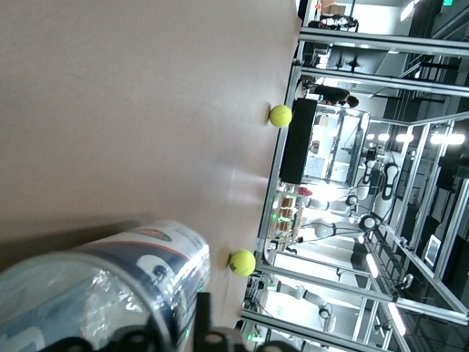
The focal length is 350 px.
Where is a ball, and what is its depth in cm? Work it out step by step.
Location: (241, 263)
Opposite edges: (242, 249), (242, 276)
Apparent span = 276 − 249 = 27 px
True span ≈ 6.8 cm
Distance = focal length × true span ÷ apparent span = 350 × 6.8 ÷ 27 = 88.1 cm
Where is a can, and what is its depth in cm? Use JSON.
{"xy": [140, 274], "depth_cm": 15.5}
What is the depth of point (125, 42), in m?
0.235
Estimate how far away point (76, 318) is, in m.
0.192
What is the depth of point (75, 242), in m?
0.227
